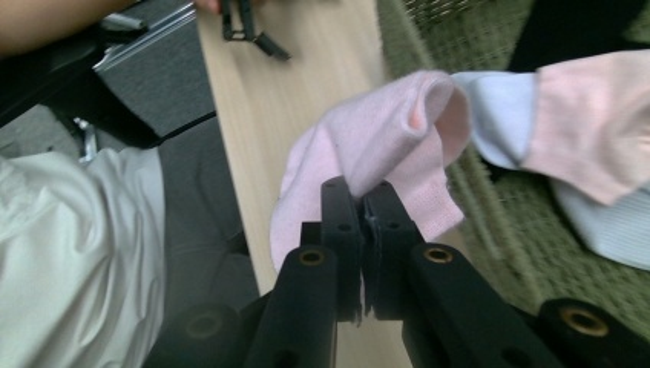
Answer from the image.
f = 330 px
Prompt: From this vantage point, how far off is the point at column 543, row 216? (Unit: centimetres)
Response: 27.0 centimetres

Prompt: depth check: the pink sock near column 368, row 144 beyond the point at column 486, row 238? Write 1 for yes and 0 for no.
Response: 0

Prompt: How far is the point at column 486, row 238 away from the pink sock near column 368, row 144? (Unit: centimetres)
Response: 15.2 centimetres

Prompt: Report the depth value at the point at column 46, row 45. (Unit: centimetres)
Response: 43.0 centimetres

